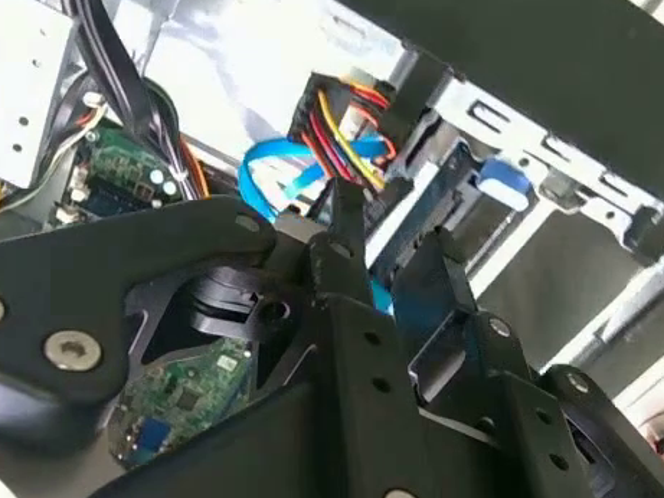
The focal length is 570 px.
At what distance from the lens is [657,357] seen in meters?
0.195

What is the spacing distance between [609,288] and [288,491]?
6.83 inches

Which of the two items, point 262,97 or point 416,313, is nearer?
point 416,313

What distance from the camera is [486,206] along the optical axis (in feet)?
0.633

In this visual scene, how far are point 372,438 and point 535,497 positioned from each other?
2.5cm

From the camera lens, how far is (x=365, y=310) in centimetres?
9.8

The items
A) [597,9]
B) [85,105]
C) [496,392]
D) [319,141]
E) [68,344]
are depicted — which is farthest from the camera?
[85,105]

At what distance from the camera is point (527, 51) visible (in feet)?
0.482

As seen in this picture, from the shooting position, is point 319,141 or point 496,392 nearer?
point 496,392

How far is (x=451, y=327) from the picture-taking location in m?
0.128

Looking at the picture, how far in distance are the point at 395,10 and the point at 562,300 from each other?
16.0 cm

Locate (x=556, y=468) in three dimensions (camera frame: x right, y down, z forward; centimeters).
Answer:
(3.4, 3.3, 8.3)

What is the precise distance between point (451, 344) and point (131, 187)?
27.7 centimetres

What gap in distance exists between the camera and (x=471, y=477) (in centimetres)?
8.4

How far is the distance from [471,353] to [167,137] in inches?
7.92

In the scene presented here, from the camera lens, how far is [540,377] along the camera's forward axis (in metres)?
0.119

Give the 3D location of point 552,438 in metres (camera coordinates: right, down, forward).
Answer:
(0.035, 0.030, 0.089)

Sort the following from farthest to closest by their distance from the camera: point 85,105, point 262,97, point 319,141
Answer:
point 262,97, point 85,105, point 319,141

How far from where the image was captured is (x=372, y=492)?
65 millimetres

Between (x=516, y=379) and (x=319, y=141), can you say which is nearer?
(x=516, y=379)

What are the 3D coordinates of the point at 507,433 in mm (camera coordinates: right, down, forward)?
(29, 30, 91)

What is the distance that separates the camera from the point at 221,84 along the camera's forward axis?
0.335 metres
